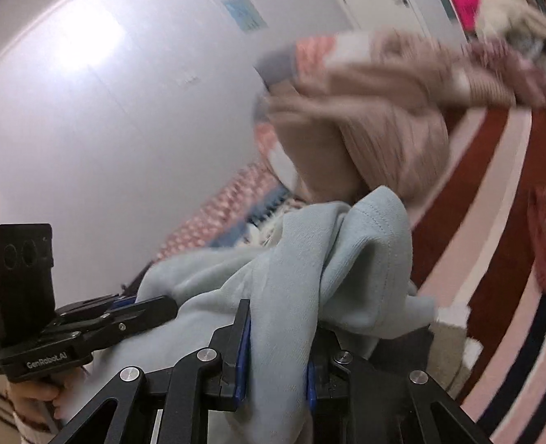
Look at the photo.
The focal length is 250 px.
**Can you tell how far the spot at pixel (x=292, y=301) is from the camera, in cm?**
9

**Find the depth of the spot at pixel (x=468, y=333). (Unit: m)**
0.22

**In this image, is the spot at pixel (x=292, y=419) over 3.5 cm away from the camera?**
Yes.

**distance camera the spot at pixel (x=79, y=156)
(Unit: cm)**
140

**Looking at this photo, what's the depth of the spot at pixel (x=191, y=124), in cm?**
180

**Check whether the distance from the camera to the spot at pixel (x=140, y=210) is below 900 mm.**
No.

